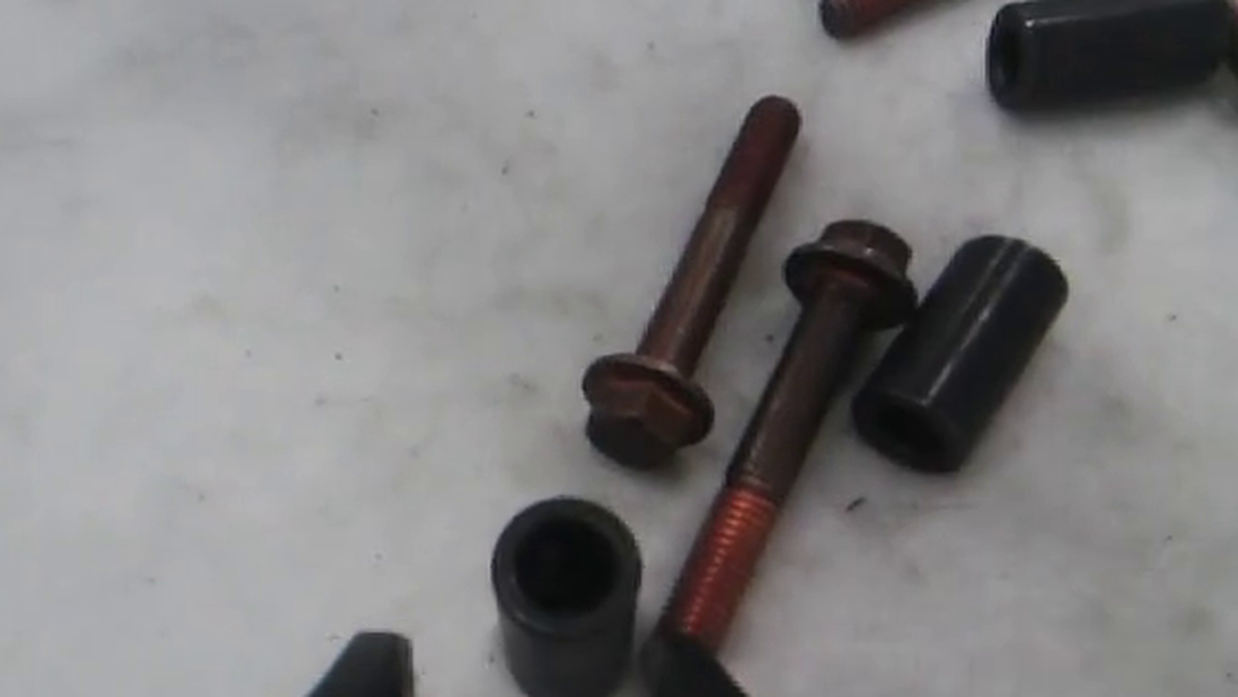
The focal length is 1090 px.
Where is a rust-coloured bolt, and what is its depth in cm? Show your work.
Location: (850, 283)
Endpoints: (663, 613), (883, 227)
Apparent span = √((883 − 663)² + (613 − 227)²) = 444 px
Actual span ≈ 6.9 cm
Depth = focal length × actual span / apparent span = 1090 × 6.9 / 444 = 16.9 cm
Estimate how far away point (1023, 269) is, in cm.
16.3
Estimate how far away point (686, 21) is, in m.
0.213
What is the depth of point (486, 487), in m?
0.169
